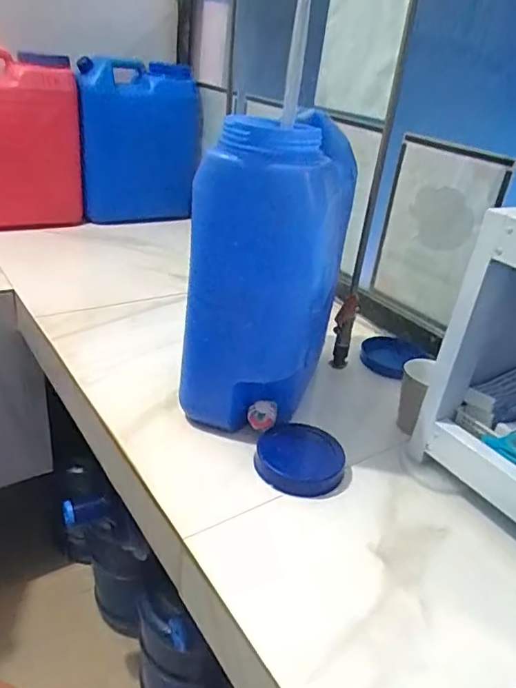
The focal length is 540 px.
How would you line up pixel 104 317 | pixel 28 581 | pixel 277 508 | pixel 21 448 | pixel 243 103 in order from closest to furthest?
pixel 277 508 < pixel 104 317 < pixel 21 448 < pixel 243 103 < pixel 28 581

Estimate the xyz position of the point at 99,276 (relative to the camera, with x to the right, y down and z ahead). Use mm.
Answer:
(-419, -178, 1429)

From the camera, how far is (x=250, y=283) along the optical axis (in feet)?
2.14

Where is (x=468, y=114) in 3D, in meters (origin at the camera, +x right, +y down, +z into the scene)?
(0.436, -0.477, 1.121)

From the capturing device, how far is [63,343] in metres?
0.95

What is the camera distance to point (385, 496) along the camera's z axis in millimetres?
709

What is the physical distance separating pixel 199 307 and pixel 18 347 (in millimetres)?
573

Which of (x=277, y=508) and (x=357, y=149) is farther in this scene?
(x=357, y=149)

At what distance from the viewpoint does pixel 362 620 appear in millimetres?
548

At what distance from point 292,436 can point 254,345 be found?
140 millimetres

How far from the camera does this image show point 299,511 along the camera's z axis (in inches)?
26.06

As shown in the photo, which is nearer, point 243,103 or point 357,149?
point 357,149

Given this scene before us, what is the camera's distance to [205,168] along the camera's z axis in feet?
2.00

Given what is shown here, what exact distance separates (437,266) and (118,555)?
38.46 inches

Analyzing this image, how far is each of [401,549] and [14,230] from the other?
48.82 inches

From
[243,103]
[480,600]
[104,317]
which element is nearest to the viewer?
[480,600]

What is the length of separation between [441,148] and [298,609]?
0.80 m

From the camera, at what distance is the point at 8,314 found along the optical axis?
1.09 meters

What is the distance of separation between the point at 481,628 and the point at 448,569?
0.07m

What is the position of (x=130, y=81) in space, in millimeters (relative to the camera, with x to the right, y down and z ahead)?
(-335, -693, 1424)

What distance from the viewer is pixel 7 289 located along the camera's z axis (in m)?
1.10

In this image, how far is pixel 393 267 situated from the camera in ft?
3.51

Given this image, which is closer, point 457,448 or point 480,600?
point 480,600
